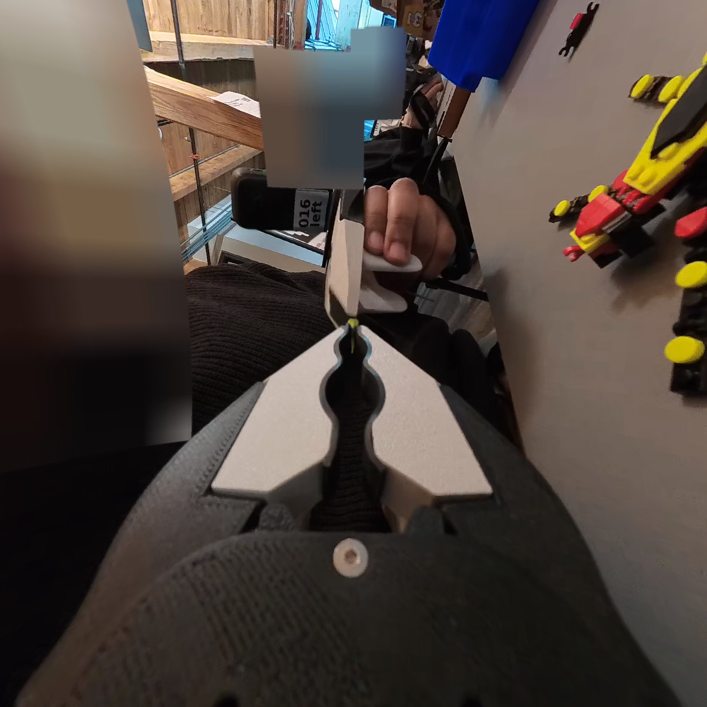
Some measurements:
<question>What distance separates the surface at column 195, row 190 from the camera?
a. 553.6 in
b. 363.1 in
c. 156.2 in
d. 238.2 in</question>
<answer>c</answer>
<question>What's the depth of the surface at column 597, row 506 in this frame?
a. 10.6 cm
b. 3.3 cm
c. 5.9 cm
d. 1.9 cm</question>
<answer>a</answer>
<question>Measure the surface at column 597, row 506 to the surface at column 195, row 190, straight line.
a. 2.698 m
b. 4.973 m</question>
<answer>b</answer>
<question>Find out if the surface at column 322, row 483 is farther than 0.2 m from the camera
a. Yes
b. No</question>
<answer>b</answer>
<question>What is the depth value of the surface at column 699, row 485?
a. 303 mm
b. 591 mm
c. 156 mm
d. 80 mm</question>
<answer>d</answer>
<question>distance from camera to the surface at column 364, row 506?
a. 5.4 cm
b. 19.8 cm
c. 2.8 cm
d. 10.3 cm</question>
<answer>b</answer>
